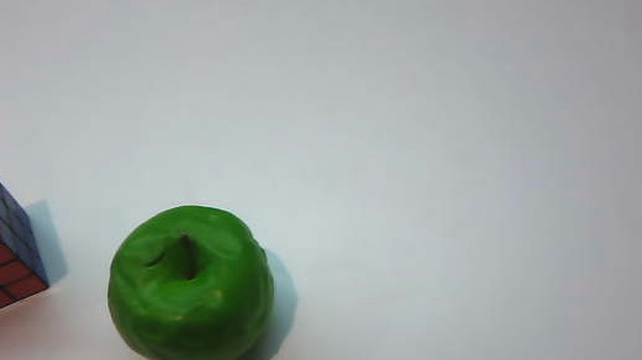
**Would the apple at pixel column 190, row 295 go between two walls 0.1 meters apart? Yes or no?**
yes

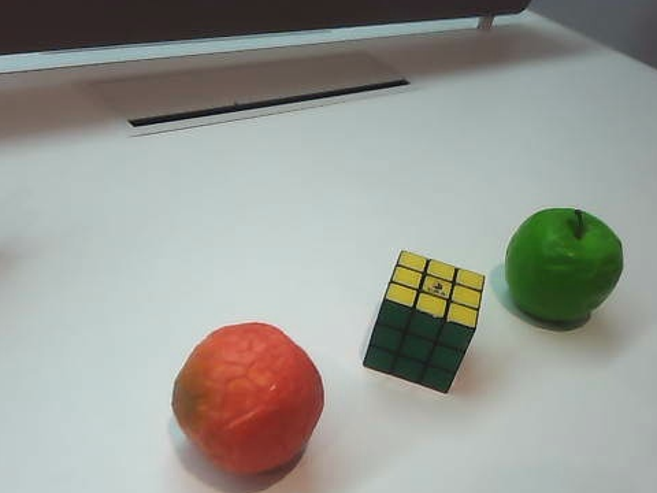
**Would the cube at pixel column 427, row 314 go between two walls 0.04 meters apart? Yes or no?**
no

